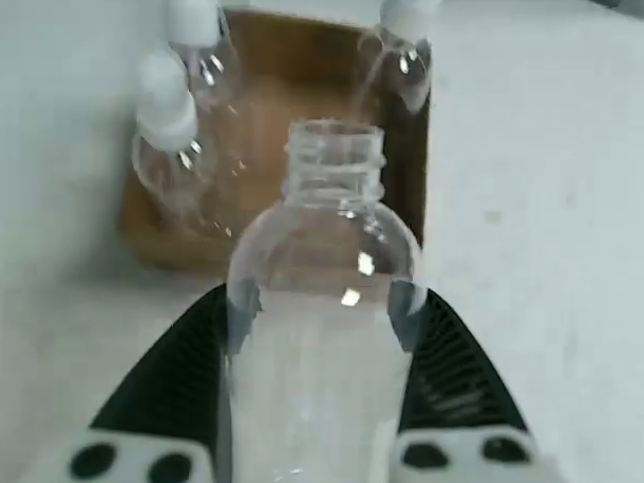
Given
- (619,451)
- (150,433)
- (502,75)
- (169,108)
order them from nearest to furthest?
(150,433)
(169,108)
(619,451)
(502,75)

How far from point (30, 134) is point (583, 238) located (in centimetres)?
37.2

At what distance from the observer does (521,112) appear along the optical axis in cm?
35.2

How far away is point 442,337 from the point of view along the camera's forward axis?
0.11m

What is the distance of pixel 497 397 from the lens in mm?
91

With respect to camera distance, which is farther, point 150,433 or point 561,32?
point 561,32

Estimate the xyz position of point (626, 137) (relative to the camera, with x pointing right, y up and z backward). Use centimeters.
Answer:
(22.7, 7.7, -35.0)

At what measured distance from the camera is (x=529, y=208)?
321mm

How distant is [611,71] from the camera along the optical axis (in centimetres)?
37.4

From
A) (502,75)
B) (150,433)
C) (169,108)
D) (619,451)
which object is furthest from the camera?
(502,75)

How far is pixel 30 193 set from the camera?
302 mm

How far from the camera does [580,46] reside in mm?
382

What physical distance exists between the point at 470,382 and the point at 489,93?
1.021 ft

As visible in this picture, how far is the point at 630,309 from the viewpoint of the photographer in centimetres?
29.7

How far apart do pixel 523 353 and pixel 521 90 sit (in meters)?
0.20

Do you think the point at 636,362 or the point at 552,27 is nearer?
the point at 636,362

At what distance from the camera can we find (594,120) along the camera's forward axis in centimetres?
35.4

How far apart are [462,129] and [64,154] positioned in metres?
0.27

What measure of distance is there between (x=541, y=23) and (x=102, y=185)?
35.8 centimetres

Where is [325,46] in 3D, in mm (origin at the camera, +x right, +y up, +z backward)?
(2, 125, -307)

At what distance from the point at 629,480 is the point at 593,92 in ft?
0.90

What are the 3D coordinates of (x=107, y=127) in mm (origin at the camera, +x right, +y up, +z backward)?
(-144, 77, -324)

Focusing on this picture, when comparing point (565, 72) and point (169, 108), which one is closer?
point (169, 108)
